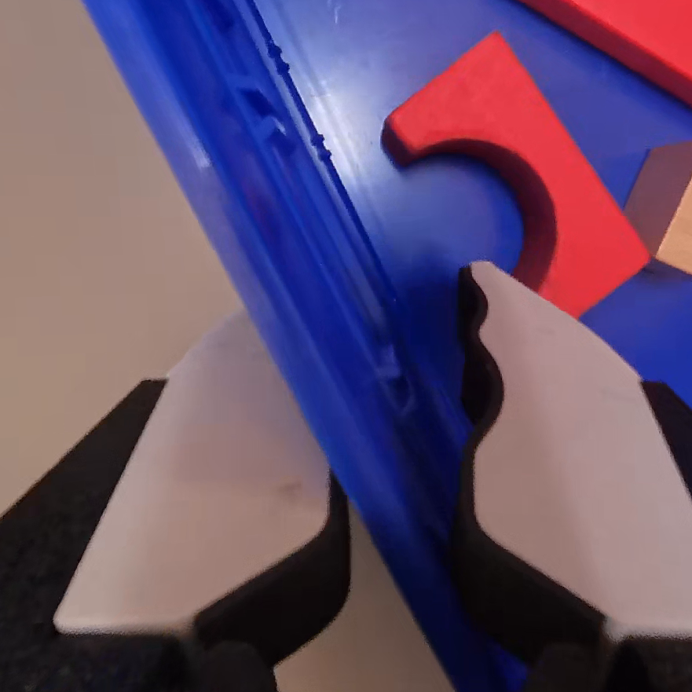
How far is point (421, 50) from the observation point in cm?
15.3

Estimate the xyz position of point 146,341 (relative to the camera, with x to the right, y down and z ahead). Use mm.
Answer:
(-52, -2, 173)

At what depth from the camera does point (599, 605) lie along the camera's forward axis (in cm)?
6.2

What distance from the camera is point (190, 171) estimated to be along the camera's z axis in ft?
0.222

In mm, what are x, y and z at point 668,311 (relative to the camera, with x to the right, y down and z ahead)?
(89, -10, 165)

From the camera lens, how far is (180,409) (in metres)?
0.091

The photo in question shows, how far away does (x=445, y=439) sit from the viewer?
0.132 m

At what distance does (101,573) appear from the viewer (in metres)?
0.070

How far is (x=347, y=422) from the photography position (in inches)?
2.93

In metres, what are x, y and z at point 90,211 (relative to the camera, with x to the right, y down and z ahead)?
(-0.064, -0.035, 0.167)

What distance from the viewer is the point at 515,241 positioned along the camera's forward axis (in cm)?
16.1

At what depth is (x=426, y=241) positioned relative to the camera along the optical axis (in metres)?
0.162
